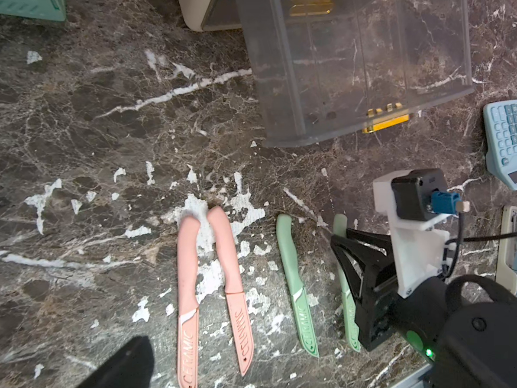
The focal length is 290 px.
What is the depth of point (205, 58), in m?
0.287
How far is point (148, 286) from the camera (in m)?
0.268
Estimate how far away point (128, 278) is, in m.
0.260
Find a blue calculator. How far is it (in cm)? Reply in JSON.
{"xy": [513, 164], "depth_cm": 51.2}
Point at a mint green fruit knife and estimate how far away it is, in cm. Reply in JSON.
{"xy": [285, 220], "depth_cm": 32.2}
